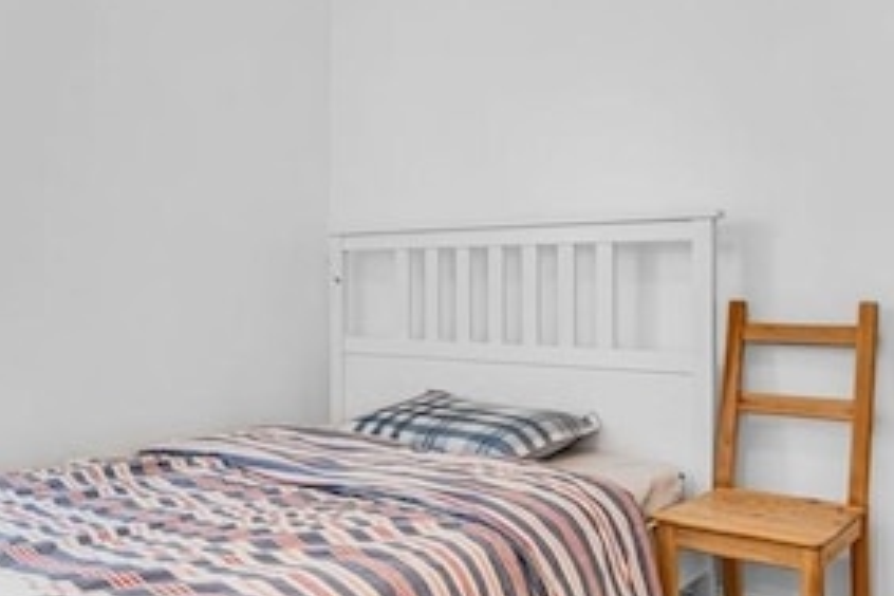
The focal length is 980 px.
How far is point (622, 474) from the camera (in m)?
2.66
